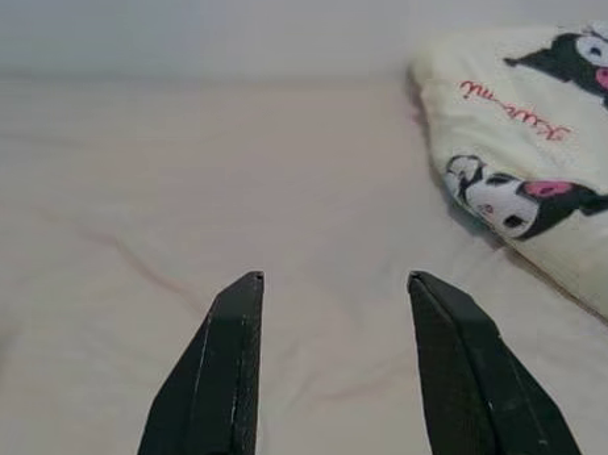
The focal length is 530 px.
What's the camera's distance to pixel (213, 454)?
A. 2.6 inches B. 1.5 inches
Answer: A.
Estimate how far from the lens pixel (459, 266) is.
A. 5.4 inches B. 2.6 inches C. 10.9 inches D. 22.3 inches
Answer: D.
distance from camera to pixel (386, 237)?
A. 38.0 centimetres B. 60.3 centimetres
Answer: B.
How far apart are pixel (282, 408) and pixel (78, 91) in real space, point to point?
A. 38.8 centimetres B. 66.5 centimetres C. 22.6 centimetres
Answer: B.
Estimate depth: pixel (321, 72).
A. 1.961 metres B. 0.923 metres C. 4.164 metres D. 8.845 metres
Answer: B.
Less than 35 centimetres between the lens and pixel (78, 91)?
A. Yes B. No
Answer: B.
